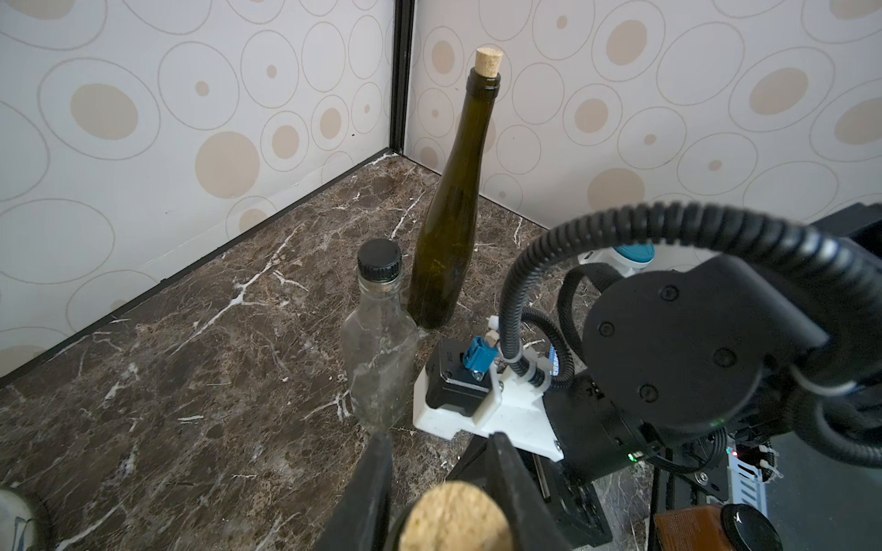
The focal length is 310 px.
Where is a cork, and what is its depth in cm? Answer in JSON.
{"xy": [453, 517], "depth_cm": 6.4}
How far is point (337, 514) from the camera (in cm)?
6.0
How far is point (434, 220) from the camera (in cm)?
36.0
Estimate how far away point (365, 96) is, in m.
0.692
